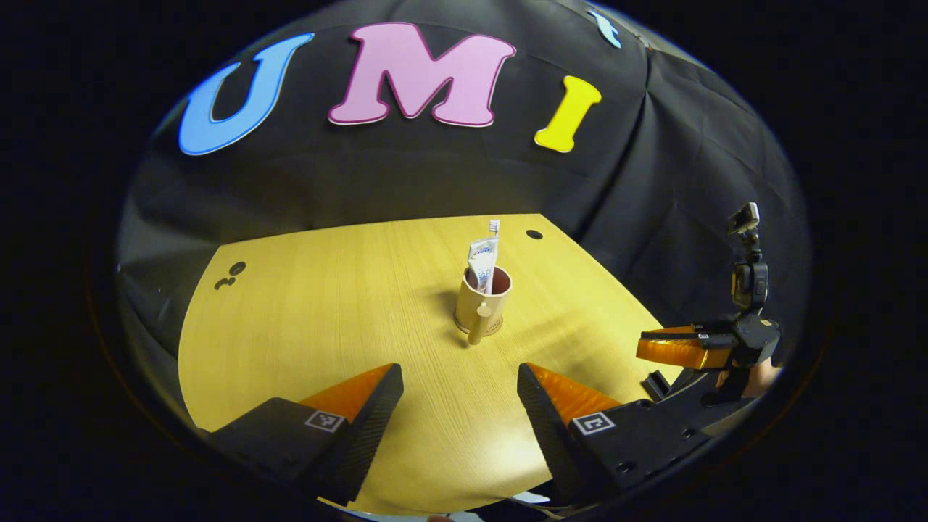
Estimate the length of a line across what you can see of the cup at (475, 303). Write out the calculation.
True size ~ 7.1 cm
Edges: (458, 299), (502, 309)
Size in pixels = sqrt((502 - 458)**2 + (309 - 299)**2) = 45 px
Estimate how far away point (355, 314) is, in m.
0.384
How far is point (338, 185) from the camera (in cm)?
46.4
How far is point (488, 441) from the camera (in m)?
0.239
